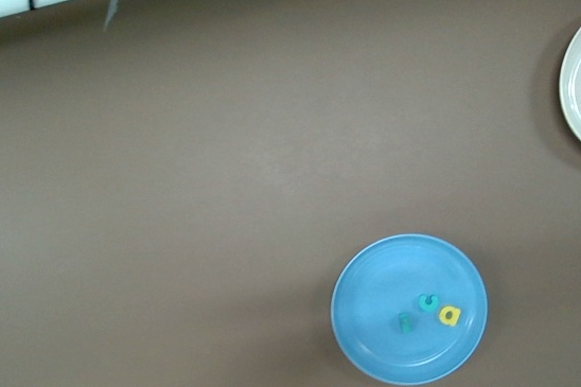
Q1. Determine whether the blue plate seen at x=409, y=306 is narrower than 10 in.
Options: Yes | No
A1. Yes

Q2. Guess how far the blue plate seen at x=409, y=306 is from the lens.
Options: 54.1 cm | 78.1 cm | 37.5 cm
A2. 54.1 cm

